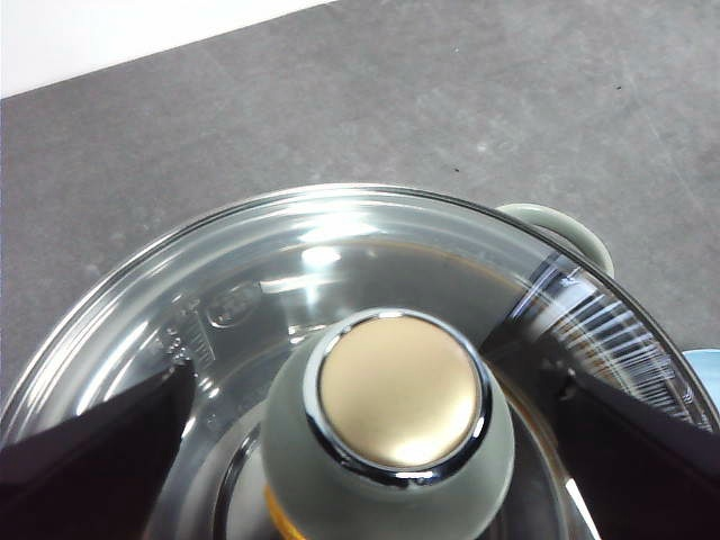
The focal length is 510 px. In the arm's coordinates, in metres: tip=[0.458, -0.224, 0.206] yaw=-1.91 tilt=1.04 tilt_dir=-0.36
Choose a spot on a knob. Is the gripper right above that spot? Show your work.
Knob: pixel (394, 388)
Where the gripper would land: (368, 373)
Error right in the image ~ 0.006 m
Error up in the image ~ -0.005 m
Image right, in the arm's axes = (cos(yaw), sin(yaw)) = (cos(-1.91), sin(-1.91)) = (-0.333, -0.943)
Image up, in the arm's axes = (-sin(yaw), cos(yaw)) = (0.943, -0.333)
Move = error right * image right + error up * image up = 0.006 * (-0.333, -0.943) + (-0.005) * (0.943, -0.333) = (-0.007, -0.004) m
New position = tip + move = (0.458, -0.224) + (-0.007, -0.004) = (0.451, -0.228) m
Length of the move = sqrt((-0.007)**2 + (-0.004)**2) = 0.008 m
Lined up (within 0.02 m)? 0.008 < 0.02, so yes
